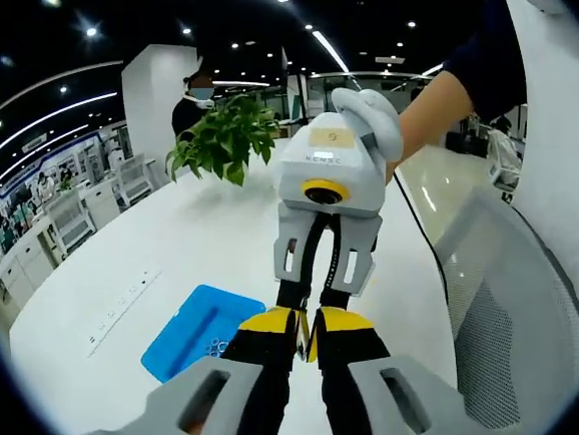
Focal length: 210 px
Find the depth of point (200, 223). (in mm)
588mm
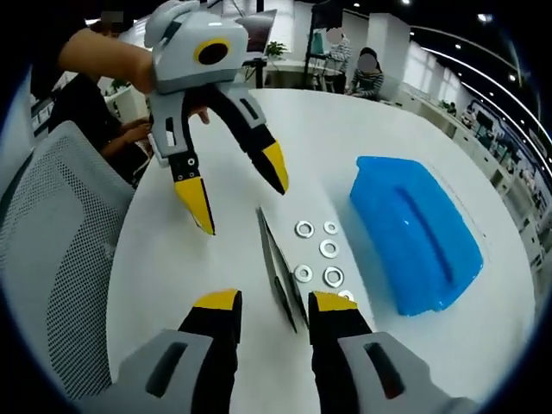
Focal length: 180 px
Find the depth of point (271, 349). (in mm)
102mm
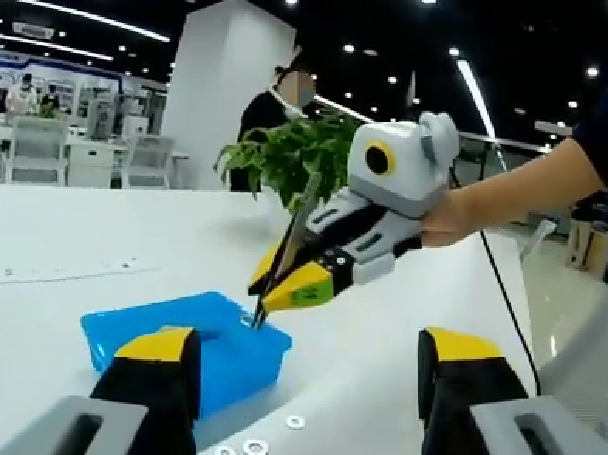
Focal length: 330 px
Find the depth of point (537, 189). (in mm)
259mm
